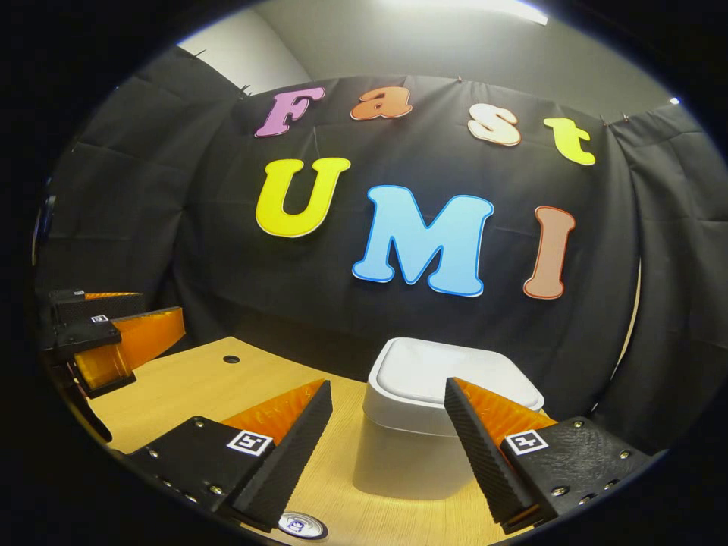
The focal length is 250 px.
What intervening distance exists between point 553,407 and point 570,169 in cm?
92.8

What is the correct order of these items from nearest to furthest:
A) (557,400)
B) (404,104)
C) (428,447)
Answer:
(428,447), (557,400), (404,104)

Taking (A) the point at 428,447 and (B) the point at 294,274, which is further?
(B) the point at 294,274

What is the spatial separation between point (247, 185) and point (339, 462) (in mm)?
907

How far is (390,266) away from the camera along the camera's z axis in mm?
630

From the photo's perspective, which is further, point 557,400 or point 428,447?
point 557,400

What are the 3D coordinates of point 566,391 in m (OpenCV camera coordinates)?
(0.661, 0.448, 0.495)

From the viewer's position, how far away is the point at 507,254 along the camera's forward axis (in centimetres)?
56.7

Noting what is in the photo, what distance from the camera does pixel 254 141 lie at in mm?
738

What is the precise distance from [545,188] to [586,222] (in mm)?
187

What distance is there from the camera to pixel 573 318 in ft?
1.719

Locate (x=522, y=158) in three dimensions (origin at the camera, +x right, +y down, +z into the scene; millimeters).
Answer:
(480, -418, 556)

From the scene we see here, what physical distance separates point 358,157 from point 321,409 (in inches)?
29.54

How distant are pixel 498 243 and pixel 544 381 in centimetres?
53.7

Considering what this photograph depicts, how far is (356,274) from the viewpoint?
0.654 m

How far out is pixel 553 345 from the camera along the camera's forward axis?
1.778 ft

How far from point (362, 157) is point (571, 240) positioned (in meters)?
0.703

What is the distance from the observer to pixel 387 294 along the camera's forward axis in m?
0.640

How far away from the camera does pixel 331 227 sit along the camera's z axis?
0.682 metres

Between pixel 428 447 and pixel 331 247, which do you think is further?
pixel 331 247

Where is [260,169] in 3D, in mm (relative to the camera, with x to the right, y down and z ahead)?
(-375, -414, 733)

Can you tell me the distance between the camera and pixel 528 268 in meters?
0.555

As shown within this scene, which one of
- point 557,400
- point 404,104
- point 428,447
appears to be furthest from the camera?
point 404,104
